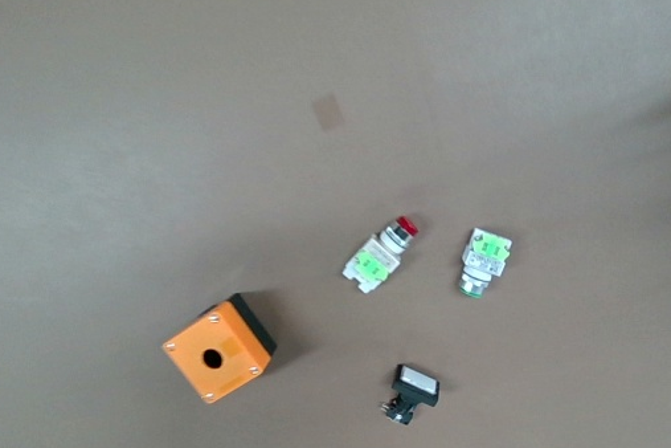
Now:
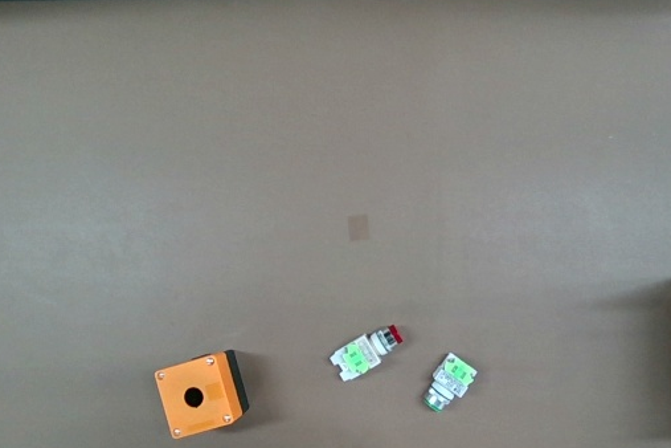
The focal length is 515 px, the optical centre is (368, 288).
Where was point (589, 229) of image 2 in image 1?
[615, 24]
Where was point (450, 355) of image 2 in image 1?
[476, 232]
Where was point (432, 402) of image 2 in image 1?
[468, 289]
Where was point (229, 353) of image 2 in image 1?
[235, 298]
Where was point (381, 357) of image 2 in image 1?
[399, 256]
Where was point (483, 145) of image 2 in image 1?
out of view
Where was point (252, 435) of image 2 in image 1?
[288, 372]
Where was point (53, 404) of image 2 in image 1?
[84, 396]
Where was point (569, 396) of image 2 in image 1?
[625, 238]
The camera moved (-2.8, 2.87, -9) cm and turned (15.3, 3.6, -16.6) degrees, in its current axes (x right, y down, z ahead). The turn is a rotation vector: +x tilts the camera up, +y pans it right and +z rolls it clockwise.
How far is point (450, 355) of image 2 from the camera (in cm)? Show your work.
Match in image 1: (476, 232)
Lens distortion: small
Corrected for the turn = (476, 232) rotated by (-15.3, -3.6, 16.6) degrees = (436, 397)
Parallax in y = 397 - 355 = 42 px
Pixels from centre = 397 - 288 = 109 px
Depth = (focal length * move down - pixels from centre * move ahead) / parallax = (515 * 2.87 - 109 * (-9)) / 42 = (1478.05 - (-981)) / 42 = 2459.05 / 42 = 58.5 cm
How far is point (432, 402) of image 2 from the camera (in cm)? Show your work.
Match in image 1: (468, 289)
Lens distortion: small
Corrected for the turn = (468, 289) rotated by (-15.3, -3.6, 16.6) degrees = (414, 453)
Parallax in y = 453 - 402 = 51 px
Pixels from centre = 453 - 288 = 165 px
Depth = (focal length * move down - pixels from centre * move ahead) / parallax = (515 * 2.87 - 165 * (-9)) / 51 = (1478.05 - (-1485)) / 51 = 2963.05 / 51 = 58.1 cm
